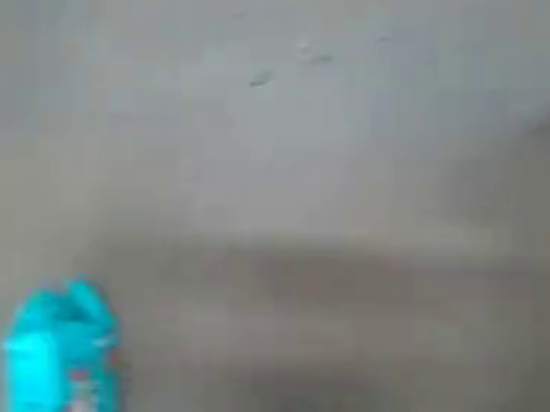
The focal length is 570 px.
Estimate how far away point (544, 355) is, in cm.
31.1
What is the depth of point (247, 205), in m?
0.302
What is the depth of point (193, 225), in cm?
30.5
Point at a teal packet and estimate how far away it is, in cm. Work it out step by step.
Position in the image: (62, 337)
Edge pixels: (5, 379), (117, 376)
Apparent size = sqrt((117 - 5)**2 + (379 - 376)**2) = 112 px
Actual size ~ 5.8 cm
Distance from the camera = focal length * actual size / apparent size = 570 * 5.8 / 112 = 29.5 cm
